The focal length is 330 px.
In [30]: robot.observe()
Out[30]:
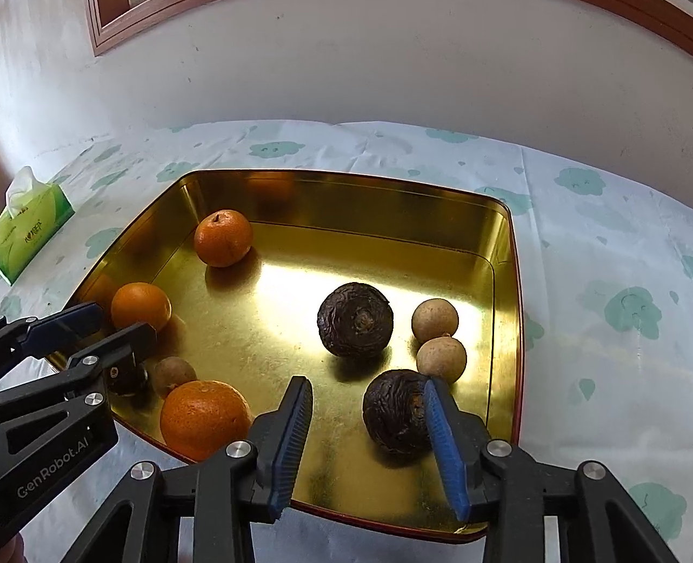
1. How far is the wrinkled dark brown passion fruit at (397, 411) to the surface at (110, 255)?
19.4 centimeters
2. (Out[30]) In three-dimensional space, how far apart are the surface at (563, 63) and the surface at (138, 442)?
59.9 centimeters
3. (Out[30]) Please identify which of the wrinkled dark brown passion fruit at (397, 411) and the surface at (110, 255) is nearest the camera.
The wrinkled dark brown passion fruit at (397, 411)
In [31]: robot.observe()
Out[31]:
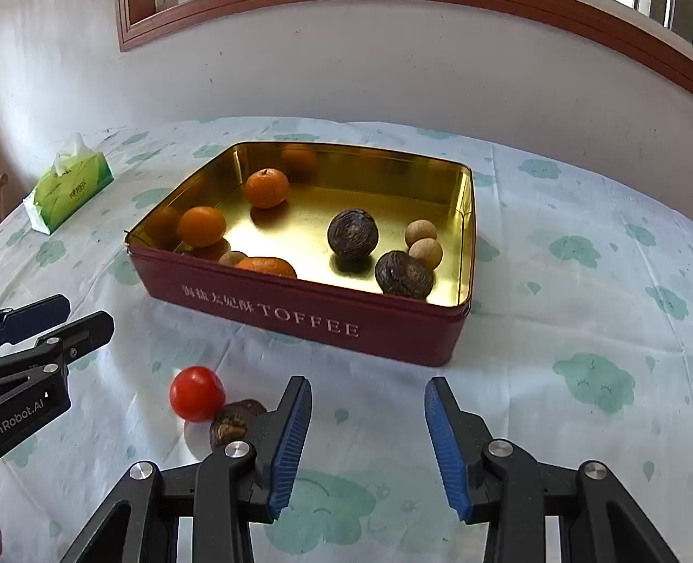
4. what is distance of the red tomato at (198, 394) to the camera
14.9 centimeters
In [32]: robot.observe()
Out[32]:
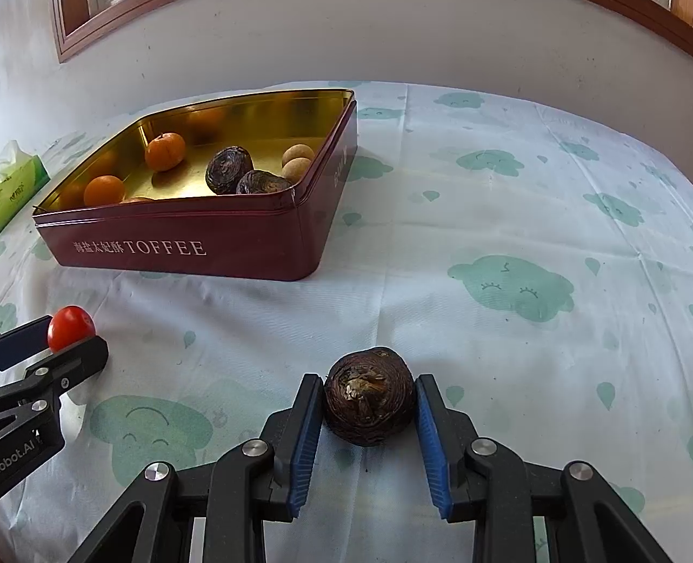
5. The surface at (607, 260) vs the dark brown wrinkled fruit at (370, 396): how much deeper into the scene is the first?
6.7 centimeters
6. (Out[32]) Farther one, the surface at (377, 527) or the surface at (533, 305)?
The surface at (533, 305)
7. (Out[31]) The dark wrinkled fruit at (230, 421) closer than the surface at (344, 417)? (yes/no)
Yes
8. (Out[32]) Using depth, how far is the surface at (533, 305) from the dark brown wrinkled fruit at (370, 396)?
10.2 centimeters
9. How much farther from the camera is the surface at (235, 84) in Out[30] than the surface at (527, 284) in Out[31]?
29.3 centimeters
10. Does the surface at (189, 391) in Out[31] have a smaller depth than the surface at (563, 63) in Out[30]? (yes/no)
Yes
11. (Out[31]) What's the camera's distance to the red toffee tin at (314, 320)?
18.4 centimeters
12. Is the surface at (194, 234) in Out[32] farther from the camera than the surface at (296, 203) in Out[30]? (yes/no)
No
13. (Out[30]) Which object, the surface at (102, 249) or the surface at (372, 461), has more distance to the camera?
The surface at (102, 249)
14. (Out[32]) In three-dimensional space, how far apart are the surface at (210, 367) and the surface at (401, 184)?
17.1 centimeters
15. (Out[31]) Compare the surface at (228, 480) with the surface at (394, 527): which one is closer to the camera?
The surface at (228, 480)
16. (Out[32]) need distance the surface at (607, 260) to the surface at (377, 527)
20.7 centimeters
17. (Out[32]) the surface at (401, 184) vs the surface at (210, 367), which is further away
The surface at (401, 184)
